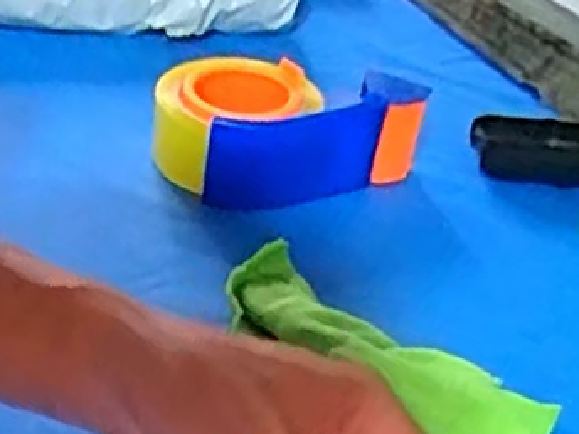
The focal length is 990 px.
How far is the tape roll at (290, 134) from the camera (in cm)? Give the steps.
Edge pixels: (153, 130), (421, 130)
True size: about 16.9 cm
Size in pixels = 421 - 153 = 268 px
Depth = focal length * true size / size in pixels = 990 * 16.9 / 268 = 62.4 cm
